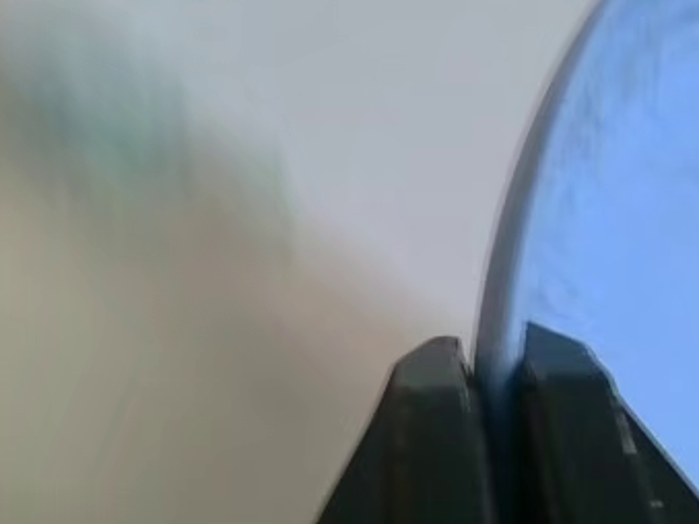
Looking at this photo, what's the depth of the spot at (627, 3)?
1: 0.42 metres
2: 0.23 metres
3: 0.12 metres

3

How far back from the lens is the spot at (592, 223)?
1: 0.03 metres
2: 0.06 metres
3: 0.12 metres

3

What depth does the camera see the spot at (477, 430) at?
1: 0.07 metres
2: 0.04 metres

1

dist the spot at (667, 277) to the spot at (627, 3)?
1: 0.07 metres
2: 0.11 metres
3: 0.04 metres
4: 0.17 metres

3

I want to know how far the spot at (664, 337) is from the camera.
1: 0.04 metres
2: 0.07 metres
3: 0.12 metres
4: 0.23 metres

3

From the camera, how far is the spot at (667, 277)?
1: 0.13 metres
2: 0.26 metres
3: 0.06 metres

1

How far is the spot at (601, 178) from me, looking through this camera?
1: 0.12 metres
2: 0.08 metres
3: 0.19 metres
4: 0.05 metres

1

